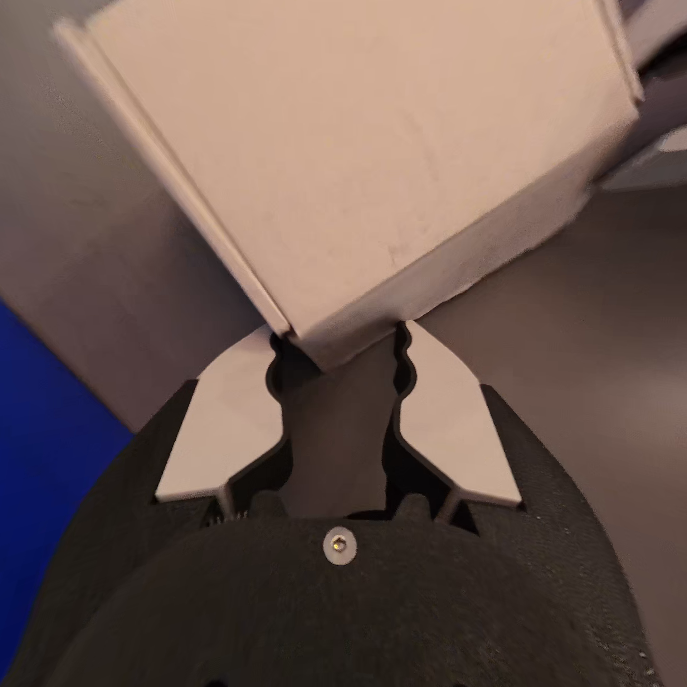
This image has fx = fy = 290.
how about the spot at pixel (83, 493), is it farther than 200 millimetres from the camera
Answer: No
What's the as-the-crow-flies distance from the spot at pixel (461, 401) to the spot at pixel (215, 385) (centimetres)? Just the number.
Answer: 7.4
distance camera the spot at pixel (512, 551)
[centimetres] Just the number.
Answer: 5.2
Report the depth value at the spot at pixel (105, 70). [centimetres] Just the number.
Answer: 8.0
